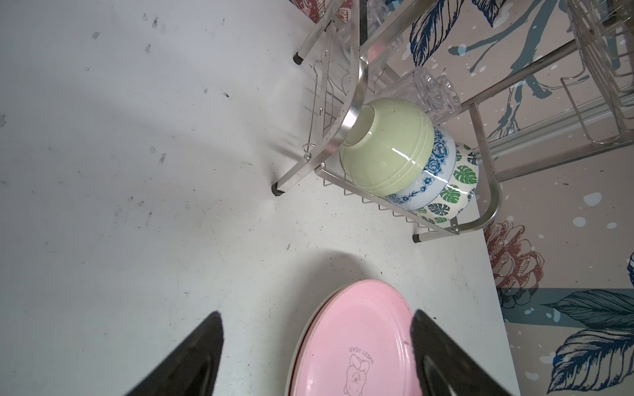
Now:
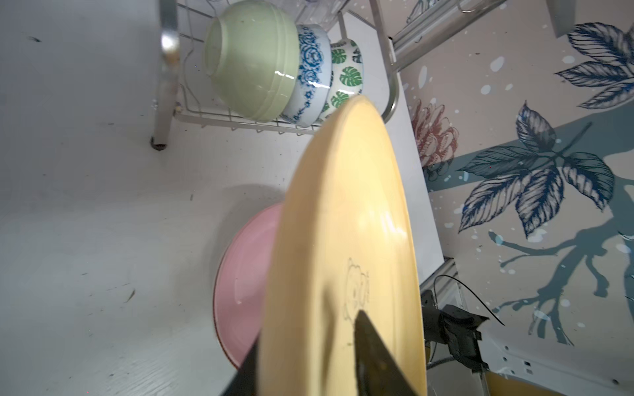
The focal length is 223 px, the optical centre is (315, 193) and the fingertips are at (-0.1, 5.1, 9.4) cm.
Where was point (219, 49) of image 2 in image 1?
[368, 128]
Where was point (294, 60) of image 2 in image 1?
[428, 150]
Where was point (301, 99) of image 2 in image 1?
[418, 183]
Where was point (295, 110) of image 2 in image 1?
[408, 191]
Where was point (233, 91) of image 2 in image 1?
[361, 162]
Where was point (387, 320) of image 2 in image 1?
out of view
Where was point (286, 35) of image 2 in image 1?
[427, 130]
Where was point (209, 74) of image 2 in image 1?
[346, 144]
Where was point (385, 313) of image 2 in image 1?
out of view
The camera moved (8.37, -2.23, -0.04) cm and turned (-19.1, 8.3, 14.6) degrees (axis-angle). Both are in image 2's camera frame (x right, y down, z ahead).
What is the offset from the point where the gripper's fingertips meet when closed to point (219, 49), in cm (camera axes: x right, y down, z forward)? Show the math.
Same point in image 1: (368, 128)
Lens distortion: small
Without the rotation = (368, 128) rotated by (19.1, -8.3, -14.6) degrees = (310, 28)
Disparity in x = 310 - 219 = 91 px
Pixels from centre = 310 - 315 = -5 px
Depth = (focal length * move right - pixels from centre * move ahead) / disparity = (223 * 8.37 - (-5) * (-0.04)) / 91 = (1866.51 - 0.2) / 91 = 1866.31 / 91 = 20.5 cm
Right of the camera ≈ -8.8 cm
Down from the camera ≈ -12.3 cm
Offset = (right, down, depth) - fingertips = (-8.8, -12.3, 20.5) - (-0.1, 5.1, 9.4) = (-8.7, -17.4, 11.1) cm
If I closed now, would that point be between the fingertips? no
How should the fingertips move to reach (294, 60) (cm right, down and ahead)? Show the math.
Same point in image 1: (428, 150)
Lens distortion: small
Without the rotation = (428, 150) rotated by (19.1, -8.3, -14.6) degrees = (378, 43)
Disparity in x = 378 - 294 = 84 px
Pixels from centre = 378 - 315 = 63 px
Depth = (focal length * move right - pixels from centre * move ahead) / disparity = (223 * 8.37 - 63 * (-0.04)) / 84 = (1866.51 - (-2.52)) / 84 = 1869.03 / 84 = 22.3 cm
Right of the camera ≈ -2.1 cm
Down from the camera ≈ -12.4 cm
Offset = (right, down, depth) - fingertips = (-2.1, -12.4, 22.3) - (-0.1, 5.1, 9.4) = (-2.0, -17.5, 12.9) cm
If I closed now, would that point be between the fingertips? no
